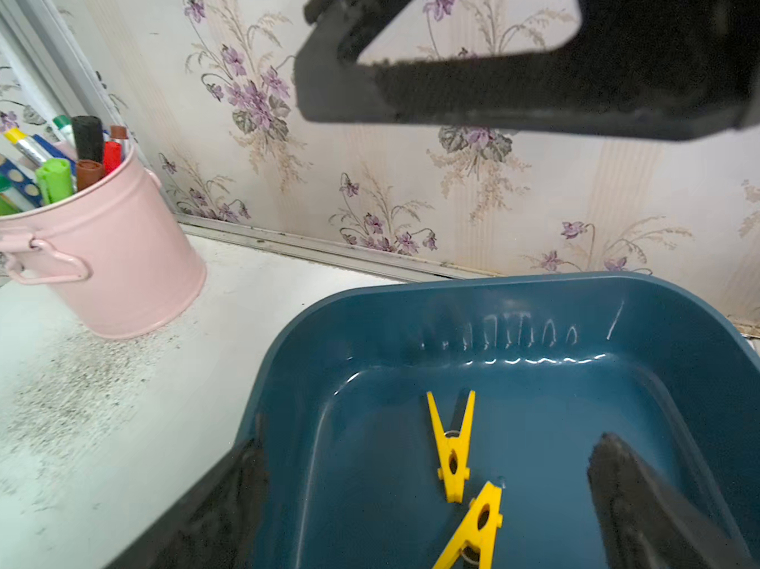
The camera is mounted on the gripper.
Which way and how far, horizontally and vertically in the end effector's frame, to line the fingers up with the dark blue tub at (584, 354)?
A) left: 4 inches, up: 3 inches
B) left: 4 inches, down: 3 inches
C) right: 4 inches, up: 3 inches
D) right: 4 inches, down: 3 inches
D

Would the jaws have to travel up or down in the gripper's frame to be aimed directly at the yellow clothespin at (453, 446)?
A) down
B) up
A

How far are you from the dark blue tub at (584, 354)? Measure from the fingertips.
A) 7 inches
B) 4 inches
A

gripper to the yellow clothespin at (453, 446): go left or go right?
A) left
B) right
B

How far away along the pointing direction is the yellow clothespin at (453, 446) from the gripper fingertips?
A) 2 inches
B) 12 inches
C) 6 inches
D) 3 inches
D

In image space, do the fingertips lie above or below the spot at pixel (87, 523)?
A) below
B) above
B

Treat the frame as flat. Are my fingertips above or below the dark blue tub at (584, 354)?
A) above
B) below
B

